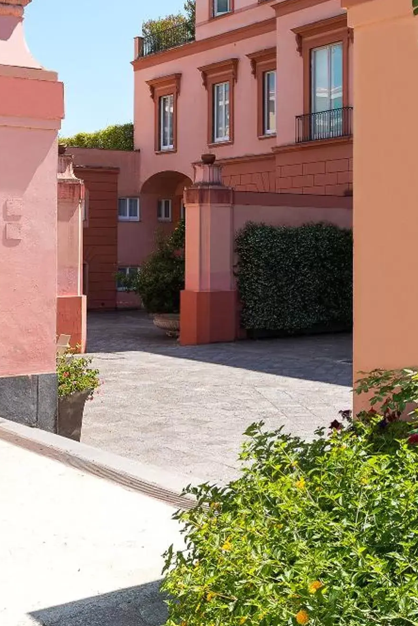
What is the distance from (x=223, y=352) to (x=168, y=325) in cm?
297

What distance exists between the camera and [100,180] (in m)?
26.3

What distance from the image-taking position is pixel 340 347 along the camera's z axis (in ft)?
54.2

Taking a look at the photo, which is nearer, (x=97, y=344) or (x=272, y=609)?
(x=272, y=609)

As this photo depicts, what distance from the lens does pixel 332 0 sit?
67.9 feet

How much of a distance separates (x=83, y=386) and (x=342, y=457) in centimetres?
571

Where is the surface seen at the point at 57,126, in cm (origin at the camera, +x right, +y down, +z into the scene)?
(-139, -171, 870)

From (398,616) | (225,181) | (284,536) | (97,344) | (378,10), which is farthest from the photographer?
(225,181)

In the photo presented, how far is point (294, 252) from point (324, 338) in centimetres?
176

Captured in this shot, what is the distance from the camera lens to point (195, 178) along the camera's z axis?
720 inches

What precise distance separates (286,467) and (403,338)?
1.08 m

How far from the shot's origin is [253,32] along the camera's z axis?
2368 cm

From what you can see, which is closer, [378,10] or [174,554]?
[174,554]

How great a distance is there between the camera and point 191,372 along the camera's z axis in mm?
13282

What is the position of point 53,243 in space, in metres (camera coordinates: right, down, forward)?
(-1.42, -0.65, 8.81)

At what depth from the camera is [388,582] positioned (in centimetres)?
266

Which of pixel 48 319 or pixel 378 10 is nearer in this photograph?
pixel 378 10

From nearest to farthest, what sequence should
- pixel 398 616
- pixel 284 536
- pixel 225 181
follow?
1. pixel 398 616
2. pixel 284 536
3. pixel 225 181

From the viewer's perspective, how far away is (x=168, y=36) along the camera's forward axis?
93.6 ft

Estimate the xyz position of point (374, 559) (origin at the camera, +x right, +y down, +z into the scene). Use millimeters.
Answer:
(479, 705, 2765)

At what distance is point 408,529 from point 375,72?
255 centimetres

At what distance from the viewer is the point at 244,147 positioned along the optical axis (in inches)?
952

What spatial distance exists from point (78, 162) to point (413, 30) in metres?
23.0
